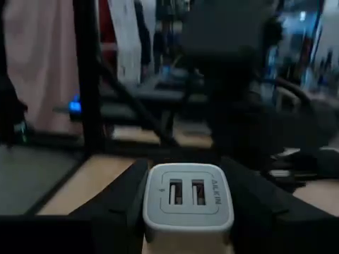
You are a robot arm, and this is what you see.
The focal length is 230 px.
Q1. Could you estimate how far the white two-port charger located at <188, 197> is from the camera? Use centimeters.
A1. Around 7.5 cm

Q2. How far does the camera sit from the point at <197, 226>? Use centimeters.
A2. Around 6.8 cm

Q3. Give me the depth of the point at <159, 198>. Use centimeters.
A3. Around 7.5 cm

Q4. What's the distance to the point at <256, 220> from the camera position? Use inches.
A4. Around 2.6 in

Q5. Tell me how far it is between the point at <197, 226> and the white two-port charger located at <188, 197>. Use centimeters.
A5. Around 1.0 cm

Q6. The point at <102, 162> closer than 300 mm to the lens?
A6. Nope

